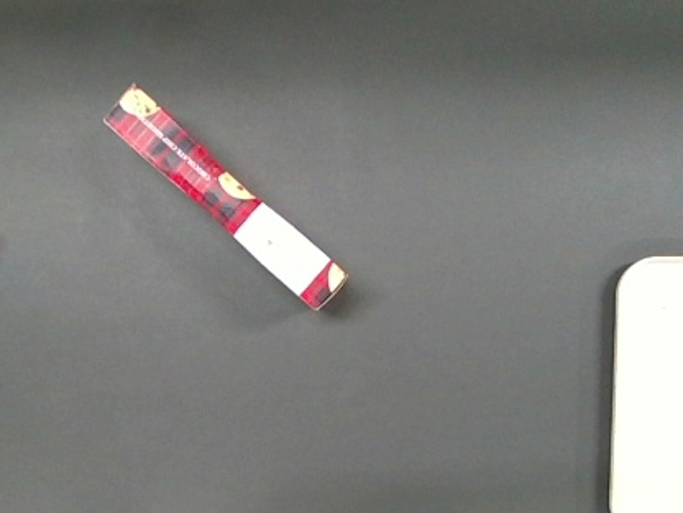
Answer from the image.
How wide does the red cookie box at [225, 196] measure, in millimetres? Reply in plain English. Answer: In reality, the red cookie box at [225, 196] is 35 mm wide.
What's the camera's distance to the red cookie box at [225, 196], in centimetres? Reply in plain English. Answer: The camera is separated from the red cookie box at [225, 196] by 51.7 cm.
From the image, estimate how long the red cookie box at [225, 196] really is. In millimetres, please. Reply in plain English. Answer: The object referred to as the red cookie box at [225, 196] is roughly 236 mm long.
